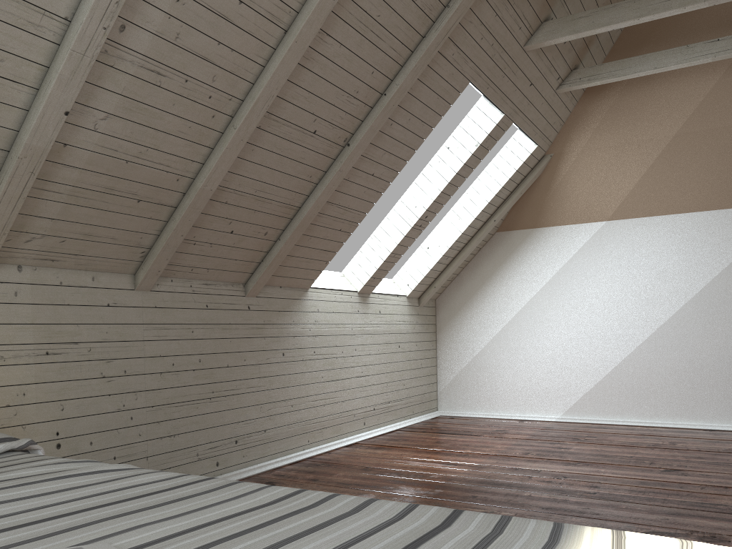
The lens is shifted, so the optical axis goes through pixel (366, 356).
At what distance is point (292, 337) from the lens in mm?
3086

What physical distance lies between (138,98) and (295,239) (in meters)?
1.05

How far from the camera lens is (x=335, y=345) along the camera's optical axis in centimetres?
343

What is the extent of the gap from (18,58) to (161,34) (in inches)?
14.1

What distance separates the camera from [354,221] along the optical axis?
2998 mm

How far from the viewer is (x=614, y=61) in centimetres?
317

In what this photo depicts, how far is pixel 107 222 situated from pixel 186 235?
0.29m

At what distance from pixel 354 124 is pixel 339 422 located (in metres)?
1.63

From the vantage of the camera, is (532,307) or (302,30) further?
(532,307)

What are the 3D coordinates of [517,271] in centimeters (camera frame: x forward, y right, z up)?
(429, 104, 58)

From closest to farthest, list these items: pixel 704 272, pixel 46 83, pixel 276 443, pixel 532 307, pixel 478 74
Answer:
pixel 46 83, pixel 478 74, pixel 276 443, pixel 704 272, pixel 532 307

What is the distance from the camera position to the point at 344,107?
7.62 feet

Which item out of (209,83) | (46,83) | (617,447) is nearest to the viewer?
(46,83)

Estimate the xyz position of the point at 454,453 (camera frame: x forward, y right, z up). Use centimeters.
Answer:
(319, 45, -49)

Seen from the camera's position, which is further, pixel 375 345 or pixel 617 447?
pixel 375 345

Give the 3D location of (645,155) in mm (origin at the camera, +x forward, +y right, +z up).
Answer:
(3648, 1624, 1165)

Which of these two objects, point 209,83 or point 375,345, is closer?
point 209,83

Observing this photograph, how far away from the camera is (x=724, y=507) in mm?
2143

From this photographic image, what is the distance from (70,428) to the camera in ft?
6.72

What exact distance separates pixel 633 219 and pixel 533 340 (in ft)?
3.20

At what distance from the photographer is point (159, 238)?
2.20m

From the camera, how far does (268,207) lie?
2.48 metres

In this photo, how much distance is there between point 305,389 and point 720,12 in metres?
2.77
